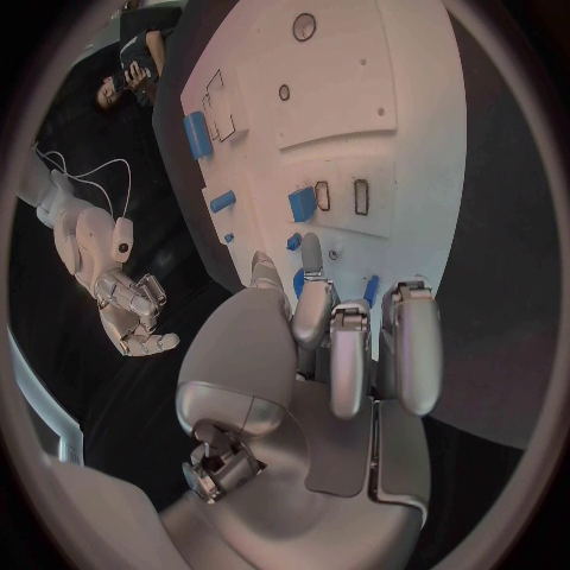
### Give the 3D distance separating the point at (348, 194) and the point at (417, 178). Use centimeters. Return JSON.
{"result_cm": 5.7}

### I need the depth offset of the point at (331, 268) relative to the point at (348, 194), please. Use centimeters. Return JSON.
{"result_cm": 6.1}

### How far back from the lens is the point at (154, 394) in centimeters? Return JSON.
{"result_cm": 51.2}

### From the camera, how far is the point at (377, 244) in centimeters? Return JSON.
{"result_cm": 13.1}

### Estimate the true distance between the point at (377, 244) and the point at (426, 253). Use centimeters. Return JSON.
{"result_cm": 4.5}

